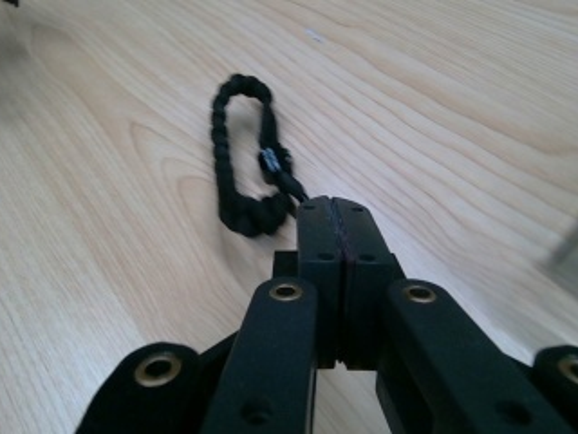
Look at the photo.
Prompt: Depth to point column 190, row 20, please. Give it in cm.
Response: That's 24 cm.

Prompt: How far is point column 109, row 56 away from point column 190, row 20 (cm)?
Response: roughly 5 cm

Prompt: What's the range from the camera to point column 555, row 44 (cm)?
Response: I'd estimate 20 cm.

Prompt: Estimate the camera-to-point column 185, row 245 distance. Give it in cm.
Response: About 15 cm.

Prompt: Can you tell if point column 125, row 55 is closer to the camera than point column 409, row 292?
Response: no

